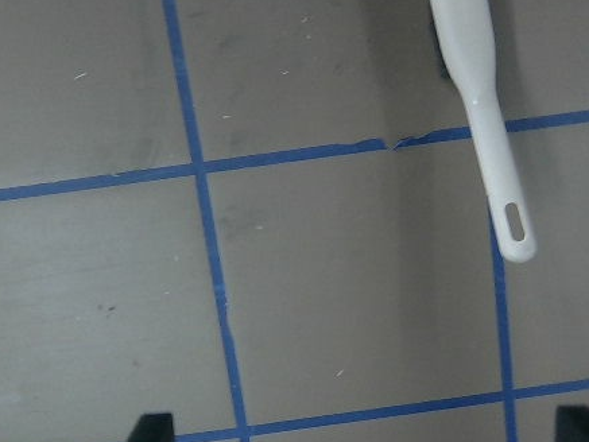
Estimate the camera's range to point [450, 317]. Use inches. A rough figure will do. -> 21
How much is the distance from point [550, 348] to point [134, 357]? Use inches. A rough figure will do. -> 14
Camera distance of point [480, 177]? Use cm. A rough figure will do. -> 51
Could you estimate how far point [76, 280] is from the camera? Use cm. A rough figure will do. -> 53
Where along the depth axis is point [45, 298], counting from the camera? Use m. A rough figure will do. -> 0.54
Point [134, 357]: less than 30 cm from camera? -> no
